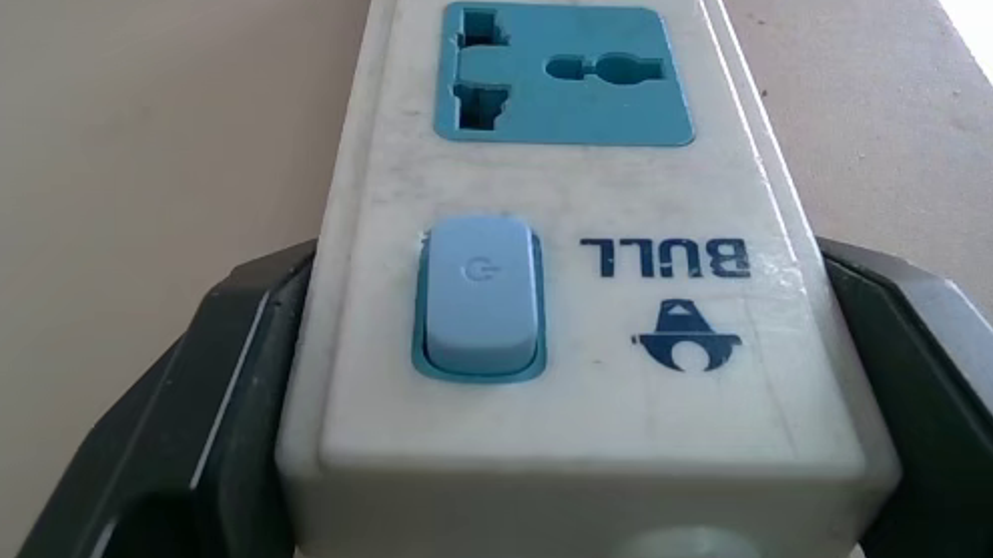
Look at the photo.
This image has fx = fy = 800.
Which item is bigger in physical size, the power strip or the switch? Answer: power strip
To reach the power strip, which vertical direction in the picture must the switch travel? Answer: down
